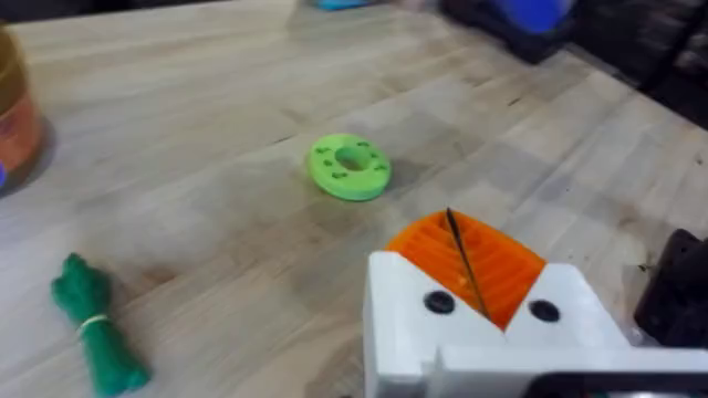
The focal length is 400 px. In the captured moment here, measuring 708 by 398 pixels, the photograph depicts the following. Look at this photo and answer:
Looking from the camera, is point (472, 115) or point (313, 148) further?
point (472, 115)

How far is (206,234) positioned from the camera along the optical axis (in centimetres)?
35.1

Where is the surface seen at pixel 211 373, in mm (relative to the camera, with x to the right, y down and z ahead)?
(-96, 118, 279)

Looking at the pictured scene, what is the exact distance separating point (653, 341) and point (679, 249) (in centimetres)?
15.9

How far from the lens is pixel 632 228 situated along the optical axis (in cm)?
49.9

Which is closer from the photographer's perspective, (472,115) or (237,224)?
(237,224)

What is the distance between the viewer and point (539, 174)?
527 mm

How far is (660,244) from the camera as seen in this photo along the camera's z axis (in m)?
0.492

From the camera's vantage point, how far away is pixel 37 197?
33.7cm

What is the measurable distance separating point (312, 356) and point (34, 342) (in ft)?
0.607

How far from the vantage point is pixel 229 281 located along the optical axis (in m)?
0.327

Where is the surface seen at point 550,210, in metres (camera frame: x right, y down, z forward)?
(0.239, 0.009, 0.484)

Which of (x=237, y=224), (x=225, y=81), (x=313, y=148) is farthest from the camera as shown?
(x=225, y=81)

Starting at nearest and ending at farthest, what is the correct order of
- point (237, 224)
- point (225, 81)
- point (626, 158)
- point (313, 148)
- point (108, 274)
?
point (108, 274)
point (237, 224)
point (313, 148)
point (225, 81)
point (626, 158)

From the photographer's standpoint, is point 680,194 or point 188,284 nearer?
point 188,284

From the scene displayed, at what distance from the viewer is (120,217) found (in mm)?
342

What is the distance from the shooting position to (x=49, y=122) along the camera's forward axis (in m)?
0.395

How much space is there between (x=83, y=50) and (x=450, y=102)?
48.5 centimetres

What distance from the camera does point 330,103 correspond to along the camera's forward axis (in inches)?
20.73

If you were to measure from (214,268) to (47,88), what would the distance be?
0.940ft

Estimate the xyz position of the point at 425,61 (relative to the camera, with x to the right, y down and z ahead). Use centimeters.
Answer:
(12.4, -23.6, 67.2)

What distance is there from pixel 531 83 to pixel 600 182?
0.798 ft

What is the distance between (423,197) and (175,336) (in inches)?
10.97
